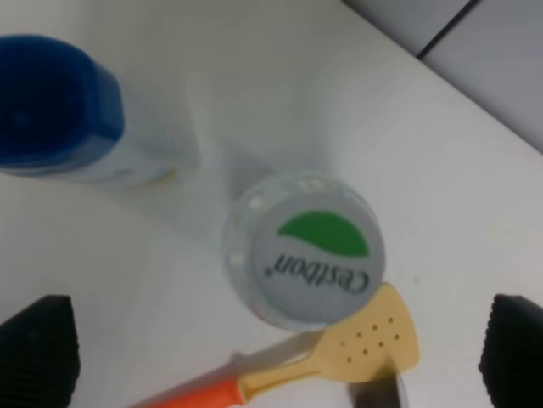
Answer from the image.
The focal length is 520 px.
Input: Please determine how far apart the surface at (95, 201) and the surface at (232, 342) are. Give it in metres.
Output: distance from the surface at (95, 201) to the surface at (232, 342) is roughly 0.109 m
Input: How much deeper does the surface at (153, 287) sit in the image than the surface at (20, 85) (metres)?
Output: The range offset of the surface at (153, 287) beyond the surface at (20, 85) is 0.164 m.
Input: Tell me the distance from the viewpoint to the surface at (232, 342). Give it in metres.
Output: From the viewpoint of this photo, the surface at (232, 342) is 0.290 m away.
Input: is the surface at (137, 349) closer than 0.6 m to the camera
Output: Yes
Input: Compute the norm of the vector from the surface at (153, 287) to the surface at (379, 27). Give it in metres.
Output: Taking depth into account, the surface at (153, 287) and the surface at (379, 27) are 0.194 m apart.
